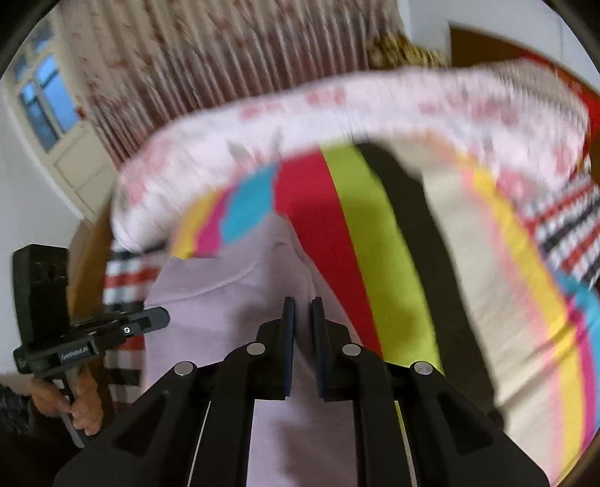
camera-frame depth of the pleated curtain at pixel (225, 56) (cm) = 105.4
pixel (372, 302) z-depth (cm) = 15.6
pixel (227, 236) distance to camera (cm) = 23.0
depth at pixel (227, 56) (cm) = 105.3
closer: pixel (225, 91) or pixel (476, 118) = pixel (476, 118)
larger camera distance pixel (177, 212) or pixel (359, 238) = pixel (177, 212)
